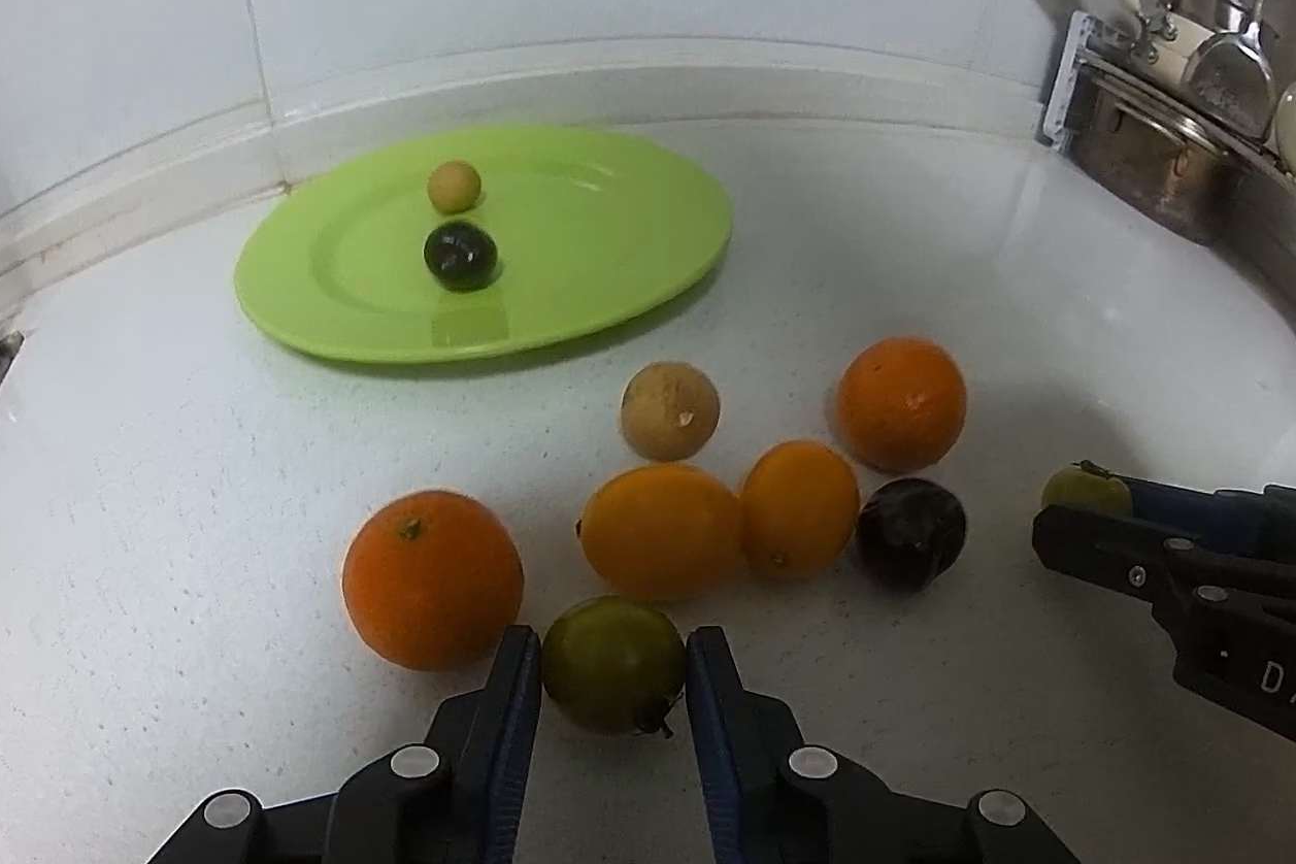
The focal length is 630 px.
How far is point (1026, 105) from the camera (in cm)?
46.6
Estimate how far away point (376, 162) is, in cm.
30.1
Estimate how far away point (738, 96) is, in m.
0.40
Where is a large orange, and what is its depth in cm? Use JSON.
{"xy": [432, 580], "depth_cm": 12.3}
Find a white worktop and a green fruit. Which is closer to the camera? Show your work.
White worktop: at (105, 609), depth ~ 14.5 cm
Green fruit: at (612, 663), depth ~ 10.9 cm
Depths: 10.9 < 14.5
Closer: green fruit
